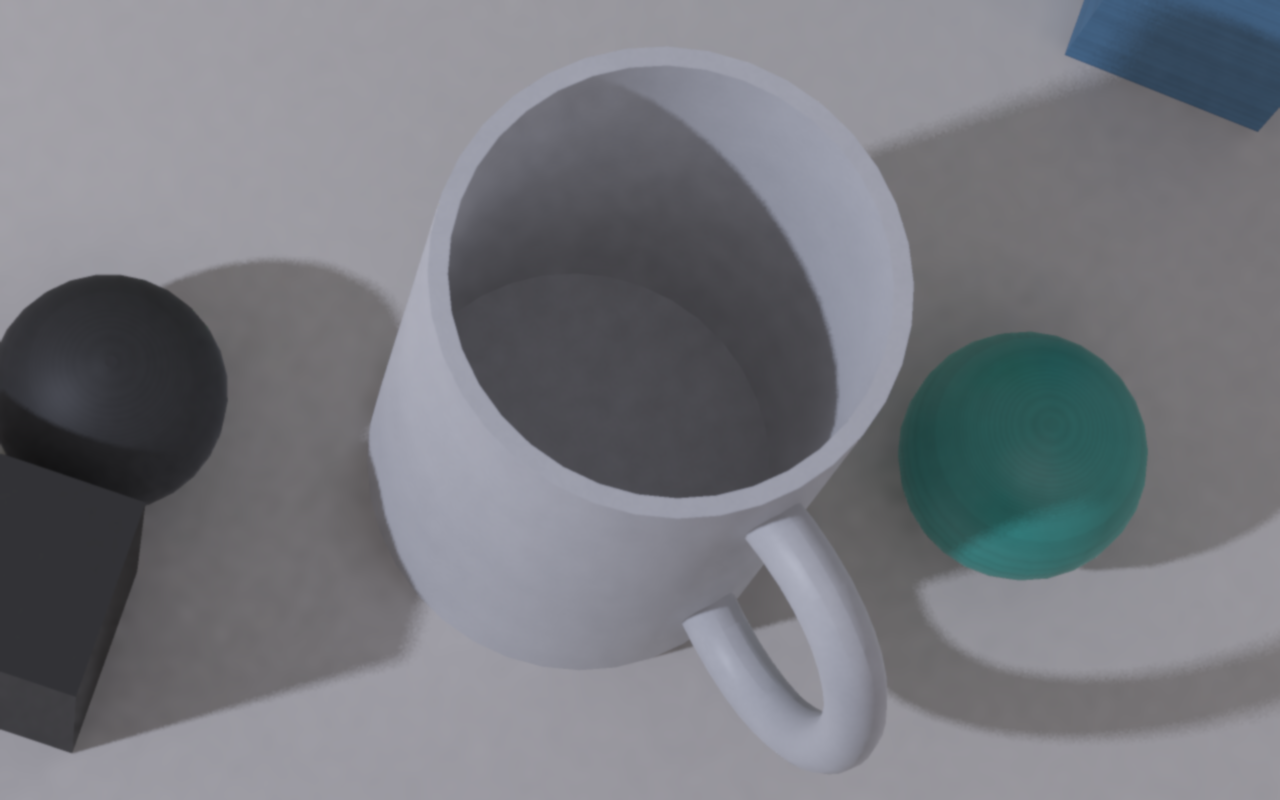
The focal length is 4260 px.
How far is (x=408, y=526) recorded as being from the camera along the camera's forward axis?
2.321ft

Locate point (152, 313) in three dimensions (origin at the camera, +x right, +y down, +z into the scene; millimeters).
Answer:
(-80, -14, 702)

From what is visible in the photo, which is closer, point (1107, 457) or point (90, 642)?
point (90, 642)

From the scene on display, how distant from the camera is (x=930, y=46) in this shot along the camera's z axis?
30.39 inches

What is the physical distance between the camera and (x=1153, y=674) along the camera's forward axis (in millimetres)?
748

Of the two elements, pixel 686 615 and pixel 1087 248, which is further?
pixel 1087 248

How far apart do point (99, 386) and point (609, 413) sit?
0.314 ft

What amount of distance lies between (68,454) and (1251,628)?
0.211 meters

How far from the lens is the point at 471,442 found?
2.085 ft

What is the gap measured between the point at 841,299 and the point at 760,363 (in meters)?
0.063

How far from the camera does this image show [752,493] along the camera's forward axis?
0.626 meters

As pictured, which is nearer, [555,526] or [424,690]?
[555,526]

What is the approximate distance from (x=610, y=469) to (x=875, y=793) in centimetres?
7.2

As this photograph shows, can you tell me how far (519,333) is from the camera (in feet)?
2.438

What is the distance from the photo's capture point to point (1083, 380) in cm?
71.7

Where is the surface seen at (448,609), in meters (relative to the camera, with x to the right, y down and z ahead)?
(-0.033, 0.036, 0.724)

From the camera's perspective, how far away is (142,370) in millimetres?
696
